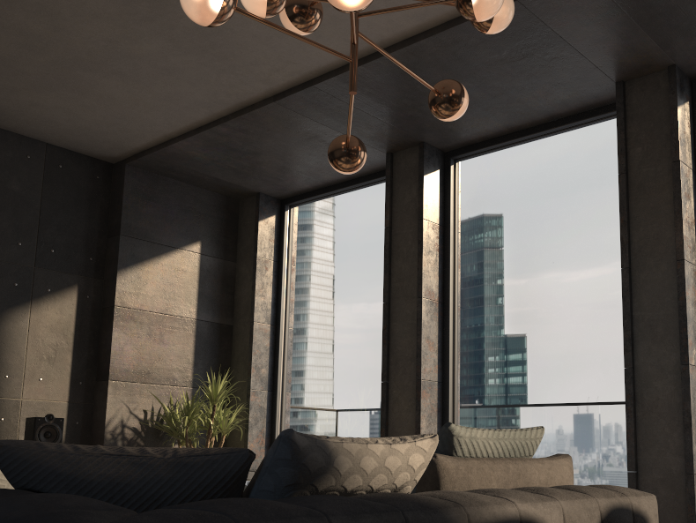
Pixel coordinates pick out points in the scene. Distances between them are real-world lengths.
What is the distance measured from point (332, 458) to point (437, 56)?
3527mm

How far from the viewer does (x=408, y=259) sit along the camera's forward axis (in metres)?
5.87

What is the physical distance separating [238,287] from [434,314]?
224 cm

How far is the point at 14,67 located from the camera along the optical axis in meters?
5.18

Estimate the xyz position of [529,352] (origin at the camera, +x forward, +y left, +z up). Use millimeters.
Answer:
(5290, -1256, -626)

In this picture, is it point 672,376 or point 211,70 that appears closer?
point 672,376

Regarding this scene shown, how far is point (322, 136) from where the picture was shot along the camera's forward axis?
5.94 m

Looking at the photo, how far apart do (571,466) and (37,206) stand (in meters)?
5.00

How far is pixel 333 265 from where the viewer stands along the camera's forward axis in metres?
6.82

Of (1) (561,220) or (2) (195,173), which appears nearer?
(1) (561,220)

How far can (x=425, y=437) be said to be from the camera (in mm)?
1888

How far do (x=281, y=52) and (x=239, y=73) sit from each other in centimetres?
42

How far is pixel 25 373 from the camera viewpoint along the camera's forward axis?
5966 millimetres

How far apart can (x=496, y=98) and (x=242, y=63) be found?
166cm

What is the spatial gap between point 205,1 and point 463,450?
166cm

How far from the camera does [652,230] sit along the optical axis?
15.0 ft

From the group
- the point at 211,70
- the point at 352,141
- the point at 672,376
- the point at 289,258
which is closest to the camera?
the point at 352,141

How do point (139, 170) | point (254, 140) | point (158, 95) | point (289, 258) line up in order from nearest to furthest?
point (158, 95), point (254, 140), point (139, 170), point (289, 258)

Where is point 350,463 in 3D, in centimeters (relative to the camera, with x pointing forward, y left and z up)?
(166, 0, -44)

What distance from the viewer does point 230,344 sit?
7.15 meters

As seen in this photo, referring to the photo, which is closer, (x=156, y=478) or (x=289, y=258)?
(x=156, y=478)

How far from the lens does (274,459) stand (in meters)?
1.57

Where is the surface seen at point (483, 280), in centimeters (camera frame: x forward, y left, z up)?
(568, -99, -14)
